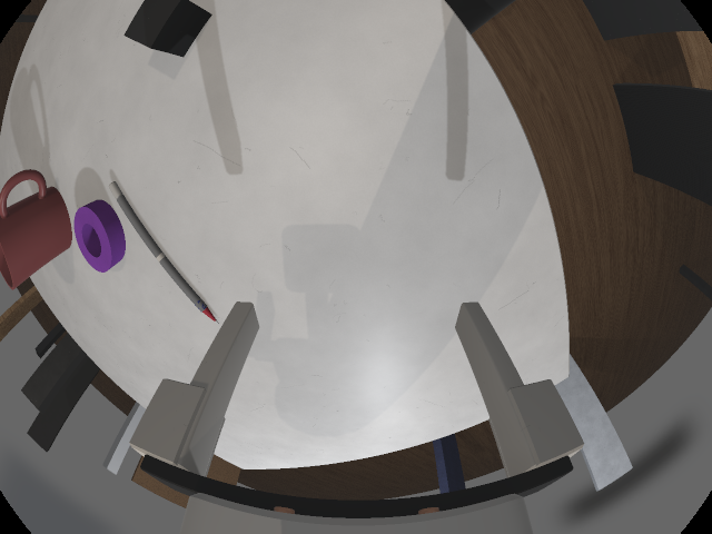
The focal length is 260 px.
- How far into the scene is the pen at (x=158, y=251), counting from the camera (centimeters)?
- Approximately 16.0 centimeters.
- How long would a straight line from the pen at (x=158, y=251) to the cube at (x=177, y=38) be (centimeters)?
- Somewhere around 15.0 centimeters.
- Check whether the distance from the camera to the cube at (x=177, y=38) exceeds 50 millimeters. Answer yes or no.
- Yes.
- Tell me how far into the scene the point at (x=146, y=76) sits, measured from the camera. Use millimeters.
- Estimated at 102 millimeters.
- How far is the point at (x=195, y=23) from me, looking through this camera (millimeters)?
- Its depth is about 83 millimeters.
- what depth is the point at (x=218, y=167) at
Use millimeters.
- The point at (x=218, y=167) sits about 137 millimeters away.
